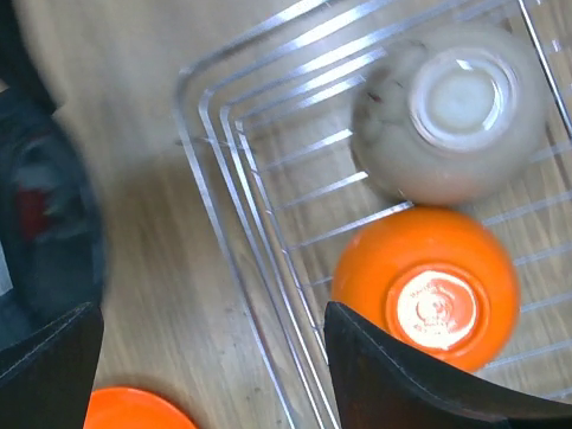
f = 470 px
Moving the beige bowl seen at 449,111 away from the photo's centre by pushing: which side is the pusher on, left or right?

left

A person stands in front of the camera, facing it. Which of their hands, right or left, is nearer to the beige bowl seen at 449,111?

left

